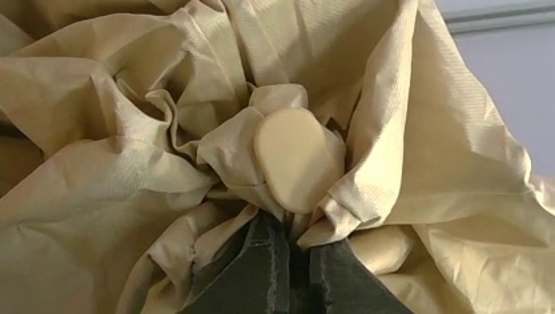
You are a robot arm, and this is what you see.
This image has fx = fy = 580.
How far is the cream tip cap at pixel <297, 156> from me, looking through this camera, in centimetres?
Looks like 12.0 centimetres.
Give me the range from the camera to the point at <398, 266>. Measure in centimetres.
Depth: 14.7 centimetres.
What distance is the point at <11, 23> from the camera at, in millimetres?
Roughly 181 millimetres from the viewpoint.
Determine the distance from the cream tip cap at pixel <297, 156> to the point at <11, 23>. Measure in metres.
Around 0.114 metres.
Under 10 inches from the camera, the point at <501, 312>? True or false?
true
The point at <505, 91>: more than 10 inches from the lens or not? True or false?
true
